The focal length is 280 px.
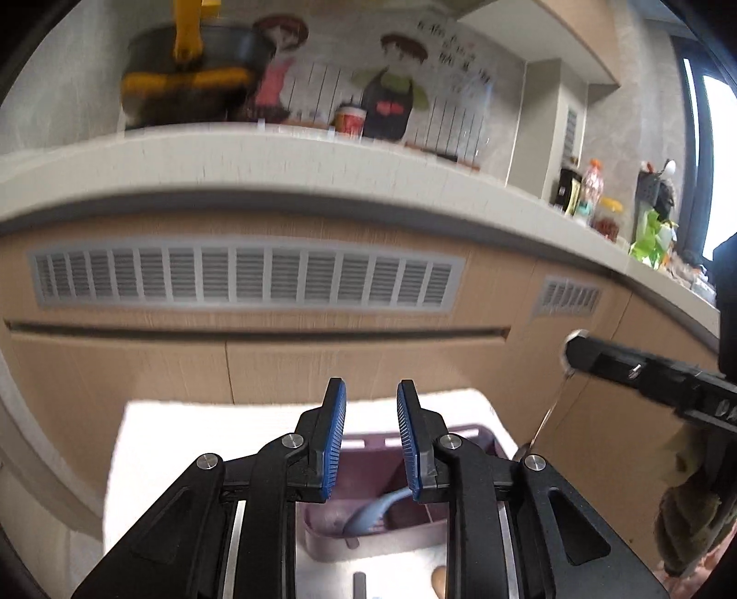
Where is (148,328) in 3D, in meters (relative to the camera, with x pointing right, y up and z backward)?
(-0.257, -0.020, -0.256)

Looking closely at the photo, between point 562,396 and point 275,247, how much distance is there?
86.3cm

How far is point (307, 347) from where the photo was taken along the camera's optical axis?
34.2 centimetres

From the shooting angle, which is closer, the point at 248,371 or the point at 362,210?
the point at 362,210

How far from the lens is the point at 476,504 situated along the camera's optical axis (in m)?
0.053

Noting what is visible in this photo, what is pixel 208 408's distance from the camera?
31.9cm

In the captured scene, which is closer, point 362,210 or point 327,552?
point 327,552

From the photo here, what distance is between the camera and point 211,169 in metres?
0.191

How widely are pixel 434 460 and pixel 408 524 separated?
24.2 cm

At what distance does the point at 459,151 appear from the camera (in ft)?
2.688

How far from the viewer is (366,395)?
16.07 inches

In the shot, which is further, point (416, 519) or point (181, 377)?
point (181, 377)

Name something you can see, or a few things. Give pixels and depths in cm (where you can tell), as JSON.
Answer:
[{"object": "maroon utensil caddy", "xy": [368, 474], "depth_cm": 22.3}, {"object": "blue spoon", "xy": [376, 509]}]

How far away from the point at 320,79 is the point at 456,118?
459 millimetres

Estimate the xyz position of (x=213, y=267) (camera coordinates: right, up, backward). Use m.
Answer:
(-0.158, 0.045, -0.254)

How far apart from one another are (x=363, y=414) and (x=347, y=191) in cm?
29.6

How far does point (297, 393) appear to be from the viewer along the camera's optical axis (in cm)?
36.6

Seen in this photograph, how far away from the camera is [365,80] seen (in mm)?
628
